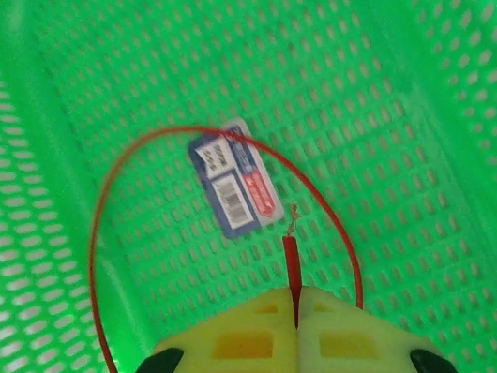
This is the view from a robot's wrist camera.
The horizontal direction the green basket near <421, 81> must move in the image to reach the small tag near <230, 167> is left.
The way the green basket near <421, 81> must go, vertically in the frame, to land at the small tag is down.
